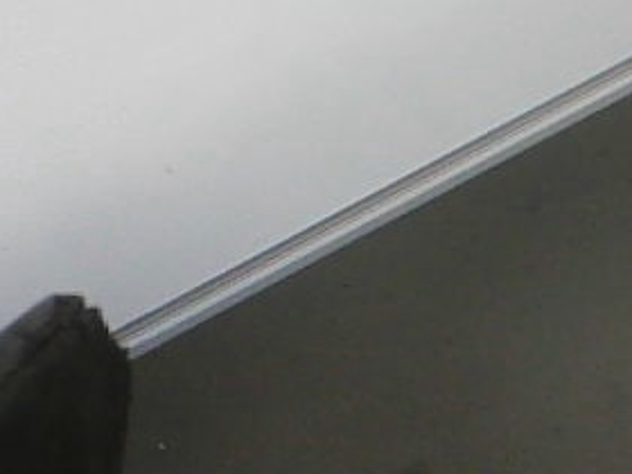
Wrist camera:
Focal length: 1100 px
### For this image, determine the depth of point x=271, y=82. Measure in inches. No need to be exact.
15 inches

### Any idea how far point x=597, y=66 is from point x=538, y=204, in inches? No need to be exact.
27 inches

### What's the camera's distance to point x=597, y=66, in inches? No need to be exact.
17 inches

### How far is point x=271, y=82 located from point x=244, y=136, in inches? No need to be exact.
1 inch

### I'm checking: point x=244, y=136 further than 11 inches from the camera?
yes

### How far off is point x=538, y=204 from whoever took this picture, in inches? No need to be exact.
44 inches

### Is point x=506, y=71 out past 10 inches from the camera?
yes

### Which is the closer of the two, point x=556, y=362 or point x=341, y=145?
point x=341, y=145

